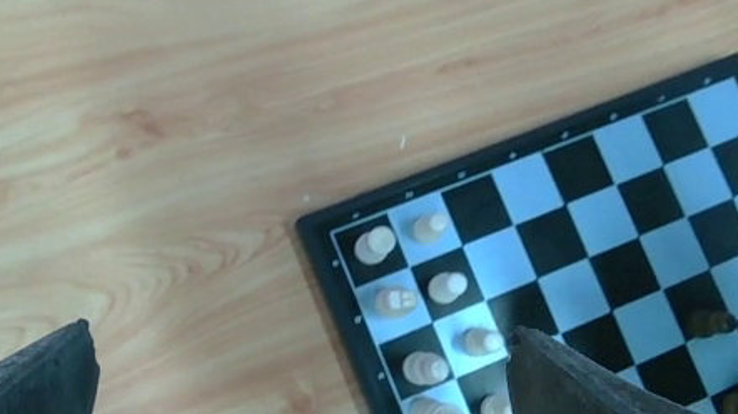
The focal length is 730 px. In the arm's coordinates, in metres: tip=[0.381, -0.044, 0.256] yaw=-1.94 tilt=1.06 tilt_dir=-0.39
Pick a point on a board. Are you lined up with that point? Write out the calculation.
Board: at (631, 214)
Where the gripper would land if it went straight down: (276, 366)
Offset right in the image ≈ 0.196 m
Offset up in the image ≈ 0.086 m
Image right, in the arm's axes = (cos(yaw), sin(yaw)) = (cos(-1.94), sin(-1.94)) = (-0.361, -0.933)
Image up, in the arm's axes = (-sin(yaw), cos(yaw)) = (0.933, -0.361)
Move = offset right · image right + offset up · image up = 0.196 · (-0.361, -0.933) + 0.086 · (0.933, -0.361) = (0.009, -0.214) m
Target = tip + move = (0.381, -0.044) + (0.009, -0.214) = (0.390, -0.258) m
Length of the move = √(0.009² + (-0.214)²) = 0.214 m
Lined up (within 0.02 m)? 0.214 ≥ 0.02, so no
